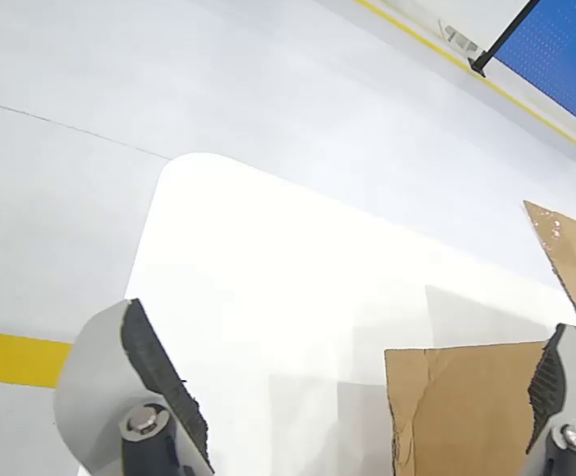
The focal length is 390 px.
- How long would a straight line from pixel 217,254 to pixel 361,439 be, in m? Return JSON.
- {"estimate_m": 0.19}
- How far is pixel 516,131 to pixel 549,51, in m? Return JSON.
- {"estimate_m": 0.68}
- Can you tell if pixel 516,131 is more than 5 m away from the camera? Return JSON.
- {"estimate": false}
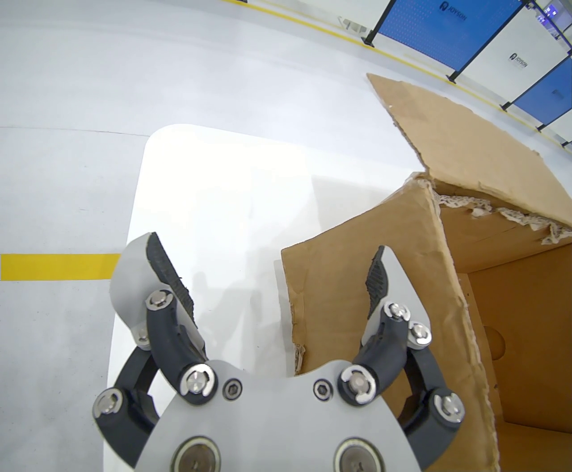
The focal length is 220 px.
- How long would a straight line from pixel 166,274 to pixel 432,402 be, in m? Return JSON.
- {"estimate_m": 0.11}
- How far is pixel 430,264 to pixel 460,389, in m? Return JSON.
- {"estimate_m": 0.06}
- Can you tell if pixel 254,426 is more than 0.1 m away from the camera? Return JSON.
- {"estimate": false}
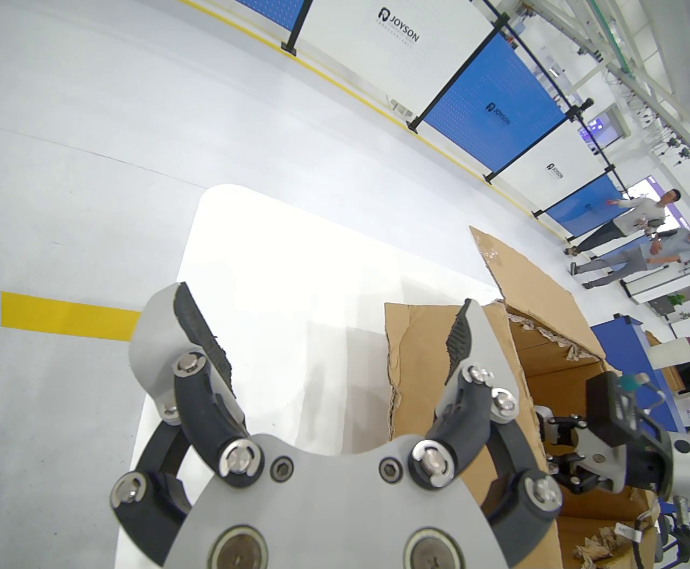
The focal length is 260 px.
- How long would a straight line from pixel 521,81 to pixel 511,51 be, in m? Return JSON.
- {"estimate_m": 0.33}
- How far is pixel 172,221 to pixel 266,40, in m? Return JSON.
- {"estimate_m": 1.99}
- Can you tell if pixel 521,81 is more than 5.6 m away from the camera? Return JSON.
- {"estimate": false}
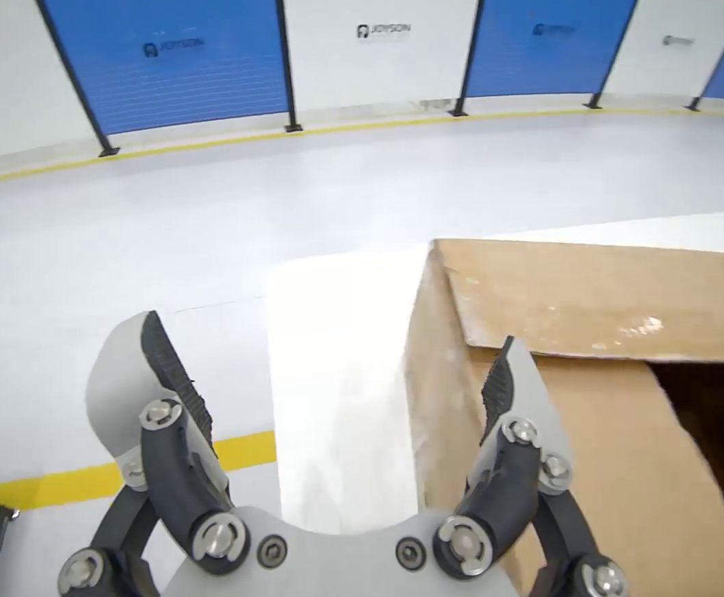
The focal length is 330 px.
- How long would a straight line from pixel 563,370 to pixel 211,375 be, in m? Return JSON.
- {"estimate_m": 1.13}
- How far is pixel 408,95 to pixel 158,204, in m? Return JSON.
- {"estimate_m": 2.11}
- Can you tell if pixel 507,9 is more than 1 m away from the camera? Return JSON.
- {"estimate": true}
